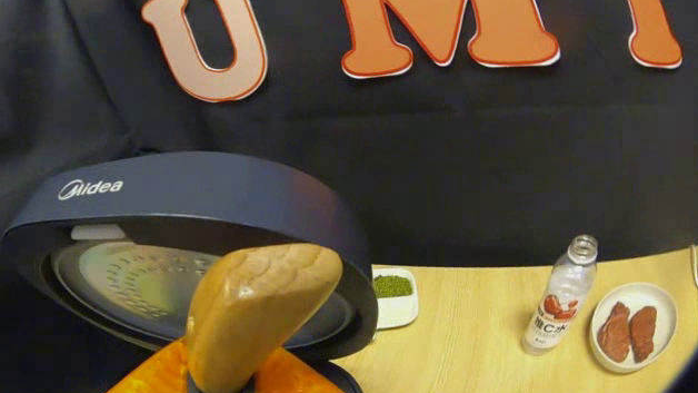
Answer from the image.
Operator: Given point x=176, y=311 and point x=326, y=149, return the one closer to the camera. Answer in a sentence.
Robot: Between point x=176, y=311 and point x=326, y=149, the one that comes first in depth is point x=176, y=311.
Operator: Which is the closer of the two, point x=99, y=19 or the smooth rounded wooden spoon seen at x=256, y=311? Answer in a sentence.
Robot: Out of point x=99, y=19 and the smooth rounded wooden spoon seen at x=256, y=311, closest to the camera is the smooth rounded wooden spoon seen at x=256, y=311.
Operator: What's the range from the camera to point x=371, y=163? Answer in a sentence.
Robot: The image puts point x=371, y=163 at a depth of 65.3 centimetres.
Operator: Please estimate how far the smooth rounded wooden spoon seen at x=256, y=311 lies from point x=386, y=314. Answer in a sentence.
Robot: The smooth rounded wooden spoon seen at x=256, y=311 and point x=386, y=314 sit about 49.5 centimetres from each other.
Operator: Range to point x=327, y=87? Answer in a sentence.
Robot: The camera depth at point x=327, y=87 is 60.4 centimetres.
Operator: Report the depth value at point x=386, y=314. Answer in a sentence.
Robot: The camera is separated from point x=386, y=314 by 53.7 centimetres.
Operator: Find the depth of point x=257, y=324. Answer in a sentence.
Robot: Point x=257, y=324 is at a depth of 8.5 centimetres.
